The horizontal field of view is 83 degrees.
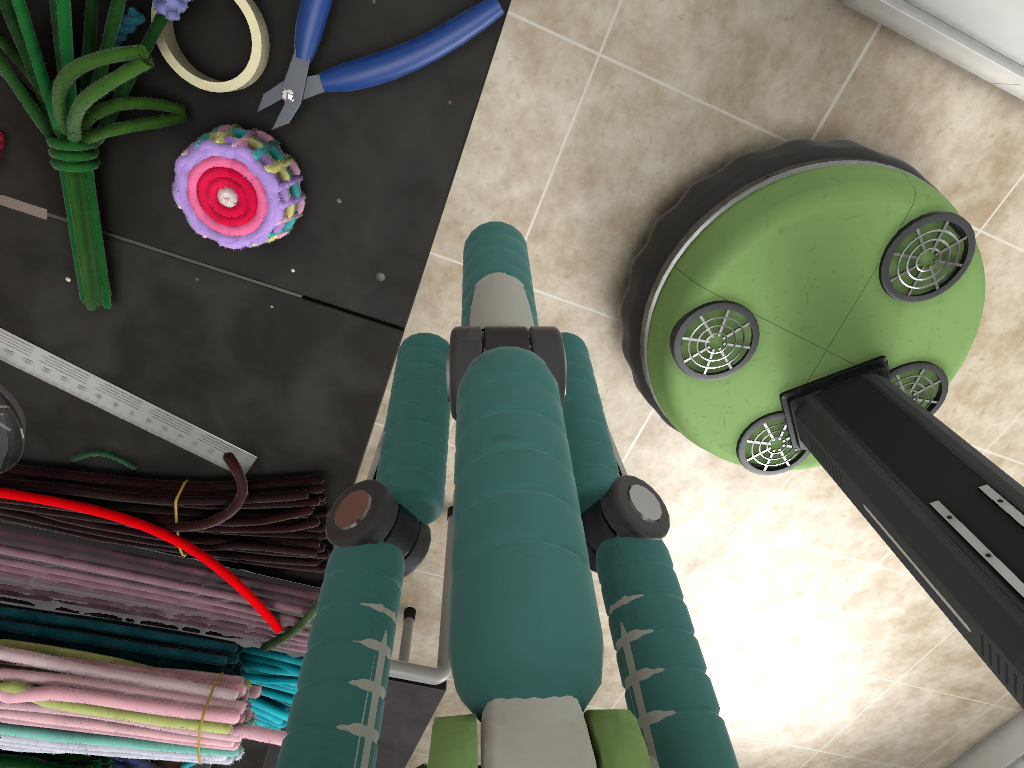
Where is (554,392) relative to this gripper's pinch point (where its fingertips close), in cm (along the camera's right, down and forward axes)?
(0.9, 0.8, -5.7)

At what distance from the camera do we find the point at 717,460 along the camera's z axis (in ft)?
4.380

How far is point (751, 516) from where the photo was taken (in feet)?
4.679

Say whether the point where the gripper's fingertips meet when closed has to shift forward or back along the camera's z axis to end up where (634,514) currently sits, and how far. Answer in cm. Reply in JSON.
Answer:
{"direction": "back", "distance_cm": 2.6}

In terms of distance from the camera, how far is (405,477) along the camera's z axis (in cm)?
10.8

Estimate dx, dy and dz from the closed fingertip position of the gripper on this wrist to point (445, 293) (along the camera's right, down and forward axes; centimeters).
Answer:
(-12.4, -16.6, 97.5)

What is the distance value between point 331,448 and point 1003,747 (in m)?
2.612

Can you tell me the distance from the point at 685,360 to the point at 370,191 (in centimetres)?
71.8

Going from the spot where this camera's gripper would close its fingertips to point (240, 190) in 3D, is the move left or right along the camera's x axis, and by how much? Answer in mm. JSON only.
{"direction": "left", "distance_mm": 122}

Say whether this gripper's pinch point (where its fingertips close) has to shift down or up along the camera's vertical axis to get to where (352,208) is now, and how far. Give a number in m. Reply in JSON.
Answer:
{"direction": "up", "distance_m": 0.085}

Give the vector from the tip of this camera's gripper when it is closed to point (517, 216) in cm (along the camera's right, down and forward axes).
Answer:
(1.4, -29.4, 90.9)

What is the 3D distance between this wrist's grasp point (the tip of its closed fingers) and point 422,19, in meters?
0.210

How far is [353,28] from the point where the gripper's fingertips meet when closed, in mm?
215

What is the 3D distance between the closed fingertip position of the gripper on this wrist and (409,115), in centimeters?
20.1

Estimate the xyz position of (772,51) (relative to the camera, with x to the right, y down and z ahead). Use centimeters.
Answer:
(41.9, -53.5, 92.9)

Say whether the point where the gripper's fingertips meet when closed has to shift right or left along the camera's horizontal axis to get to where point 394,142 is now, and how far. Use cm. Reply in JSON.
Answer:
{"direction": "left", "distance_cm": 5.5}

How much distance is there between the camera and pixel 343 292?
1.067 ft

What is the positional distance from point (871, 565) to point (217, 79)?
1.781 metres

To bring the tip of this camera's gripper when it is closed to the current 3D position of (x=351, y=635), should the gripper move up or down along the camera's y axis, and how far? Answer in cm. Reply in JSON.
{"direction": "down", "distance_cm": 4.7}

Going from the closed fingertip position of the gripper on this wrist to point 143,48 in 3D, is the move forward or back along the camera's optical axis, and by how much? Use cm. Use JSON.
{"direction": "forward", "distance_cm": 9.0}
